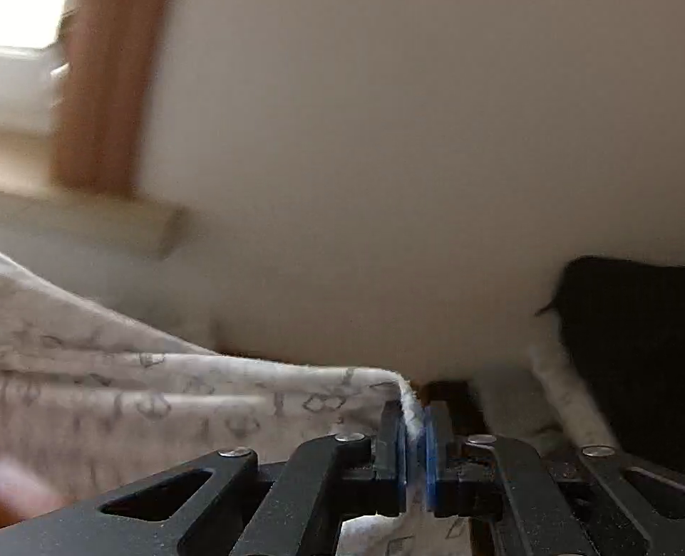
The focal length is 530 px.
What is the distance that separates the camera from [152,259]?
37.7 centimetres

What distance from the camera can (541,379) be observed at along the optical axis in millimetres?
384

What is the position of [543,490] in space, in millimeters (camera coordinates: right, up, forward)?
(29, -32, 70)

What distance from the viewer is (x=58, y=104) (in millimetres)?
323

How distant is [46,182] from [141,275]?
0.102 meters

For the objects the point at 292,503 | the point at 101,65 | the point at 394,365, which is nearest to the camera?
the point at 292,503

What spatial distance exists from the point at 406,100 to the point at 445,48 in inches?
1.73

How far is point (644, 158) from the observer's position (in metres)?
0.340

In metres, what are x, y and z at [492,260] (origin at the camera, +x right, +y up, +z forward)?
(0.108, 0.013, 0.372)

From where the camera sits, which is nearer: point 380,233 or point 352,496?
point 352,496

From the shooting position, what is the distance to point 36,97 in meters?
0.408

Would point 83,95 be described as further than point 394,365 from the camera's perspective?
No

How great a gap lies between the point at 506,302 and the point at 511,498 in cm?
33.3

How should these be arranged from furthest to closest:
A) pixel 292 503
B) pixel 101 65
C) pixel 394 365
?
pixel 394 365, pixel 101 65, pixel 292 503

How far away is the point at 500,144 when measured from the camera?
34.0 cm

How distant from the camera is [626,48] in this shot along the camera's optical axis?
31.0cm

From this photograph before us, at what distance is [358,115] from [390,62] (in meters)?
0.041

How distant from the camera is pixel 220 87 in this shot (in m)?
0.326

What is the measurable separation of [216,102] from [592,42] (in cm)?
25.8

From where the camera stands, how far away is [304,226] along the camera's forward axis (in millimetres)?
363

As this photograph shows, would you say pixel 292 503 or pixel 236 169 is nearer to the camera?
pixel 292 503

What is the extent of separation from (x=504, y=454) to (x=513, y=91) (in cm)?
30.0

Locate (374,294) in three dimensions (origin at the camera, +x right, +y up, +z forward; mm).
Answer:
(23, -12, 385)
